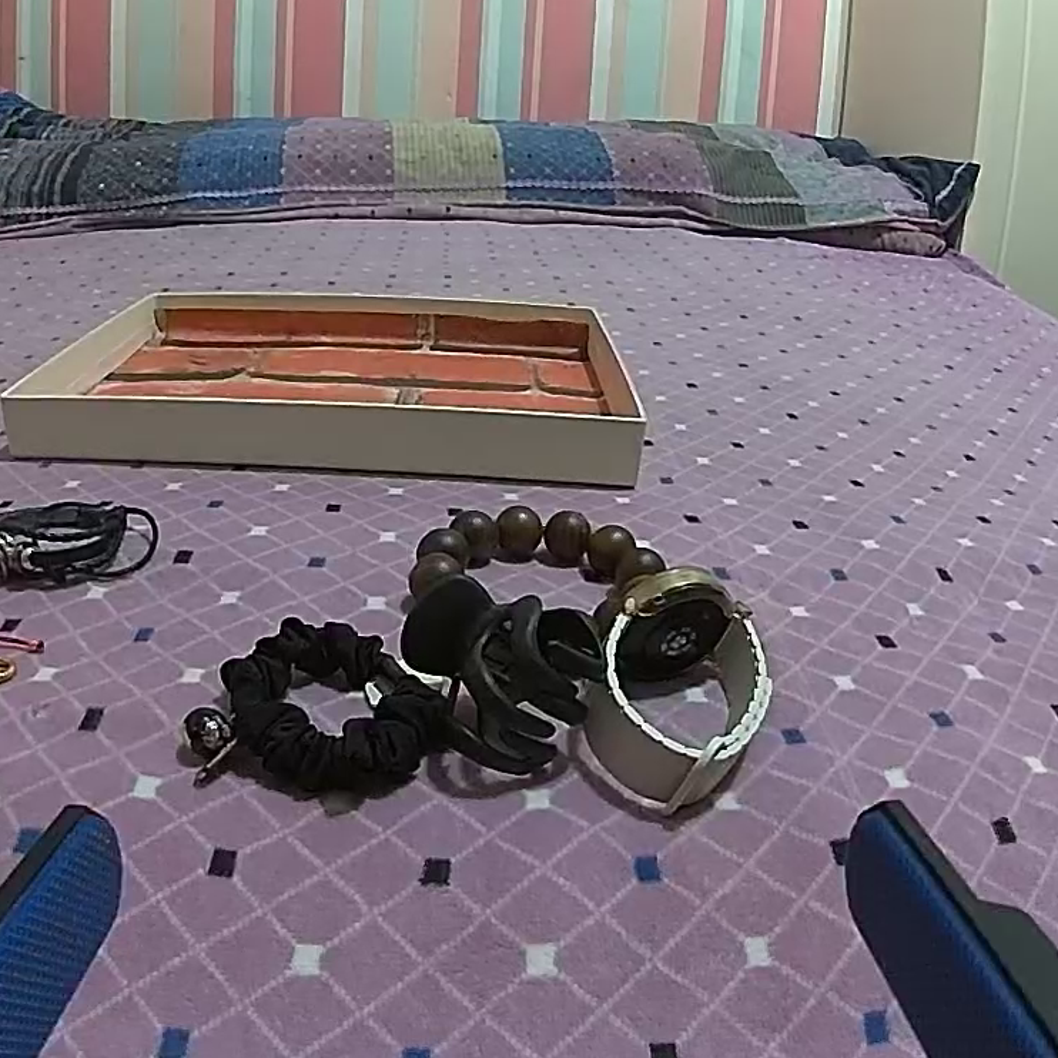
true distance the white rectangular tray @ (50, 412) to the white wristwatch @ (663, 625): 13 in.
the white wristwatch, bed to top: 1 in.
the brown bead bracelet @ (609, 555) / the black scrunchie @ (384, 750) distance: 6 in.
